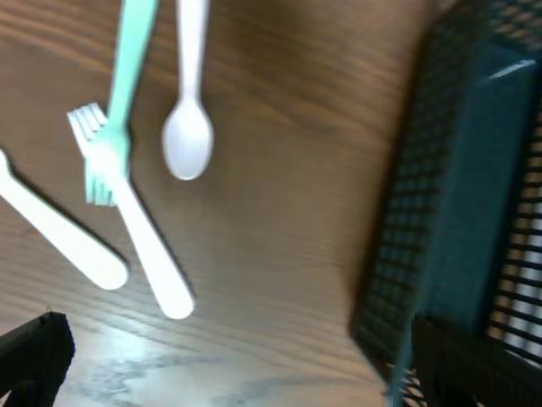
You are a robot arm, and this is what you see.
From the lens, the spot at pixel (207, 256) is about 26.6 centimetres away.
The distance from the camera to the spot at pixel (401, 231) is 25.4 centimetres.
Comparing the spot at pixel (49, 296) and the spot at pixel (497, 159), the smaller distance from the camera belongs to the spot at pixel (49, 296).
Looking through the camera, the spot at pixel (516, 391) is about 6.5 centimetres away.
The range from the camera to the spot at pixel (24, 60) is 23.7 centimetres.
